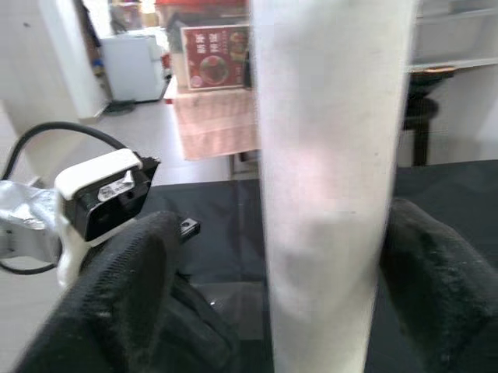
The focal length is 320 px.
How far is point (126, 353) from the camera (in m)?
0.062
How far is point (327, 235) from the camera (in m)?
0.072
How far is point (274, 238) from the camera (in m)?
0.082
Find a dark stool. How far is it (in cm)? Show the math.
Location: (422, 110)
Opposite edges: (413, 155), (424, 98)
Size in the image = sqrt((424 - 413)^2 + (155 - 98)^2) = 58 px
Physical size: about 15.1 cm
Distance from the camera = focal length * physical size / size in the image = 320 * 15.1 / 58 = 83.3 cm
